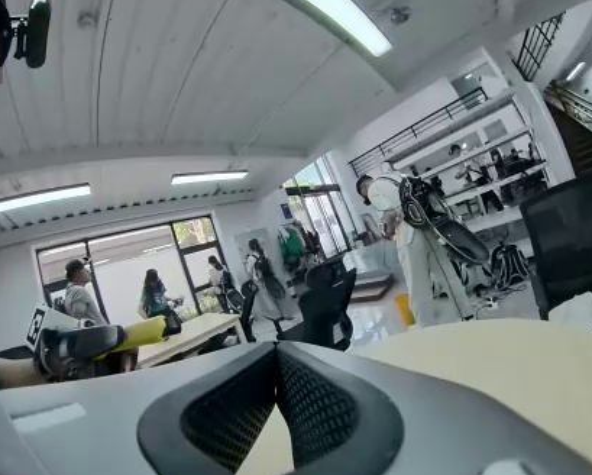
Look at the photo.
Prompt: What's the distance from my viewpoint to the knife at (142, 332)? I need it in m.
Response: approx. 0.19 m

Prompt: What's the distance from my viewpoint to point (129, 283)? I need it in m.
Response: approx. 3.30 m

Prompt: What's the distance from my viewpoint to point (381, 312)? I need it in m.
Response: approx. 2.72 m

Prompt: What's the distance from my viewpoint to point (148, 252)? I need it in m.
Response: approx. 3.64 m

Prompt: What's the distance from my viewpoint to point (252, 126)? I need it in m.
Response: approx. 2.67 m

Prompt: What's the distance from my viewpoint to point (307, 262)? I need it in m.
Response: approx. 5.25 m

